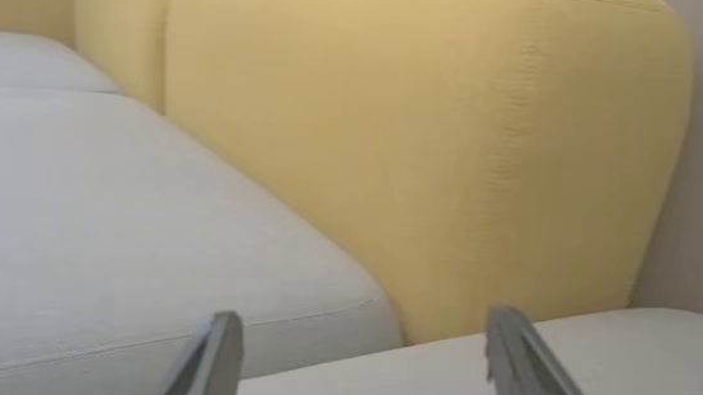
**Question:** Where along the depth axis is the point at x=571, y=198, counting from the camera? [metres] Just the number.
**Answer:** 0.645

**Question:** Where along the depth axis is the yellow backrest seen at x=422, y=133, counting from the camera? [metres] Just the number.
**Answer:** 0.680

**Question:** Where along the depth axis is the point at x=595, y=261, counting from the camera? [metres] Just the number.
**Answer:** 0.701

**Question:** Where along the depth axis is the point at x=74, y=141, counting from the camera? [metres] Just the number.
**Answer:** 0.971

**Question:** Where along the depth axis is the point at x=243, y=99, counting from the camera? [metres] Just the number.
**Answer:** 1.094

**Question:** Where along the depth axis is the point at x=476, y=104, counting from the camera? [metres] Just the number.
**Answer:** 0.617

